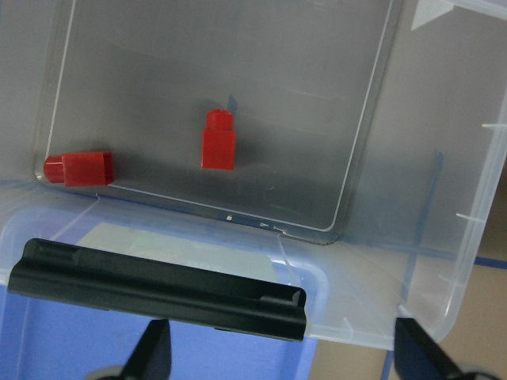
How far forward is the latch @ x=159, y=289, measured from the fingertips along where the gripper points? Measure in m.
About 0.063 m, forward only.

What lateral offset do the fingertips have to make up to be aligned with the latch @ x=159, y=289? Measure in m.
Looks like 0.071 m to the left.

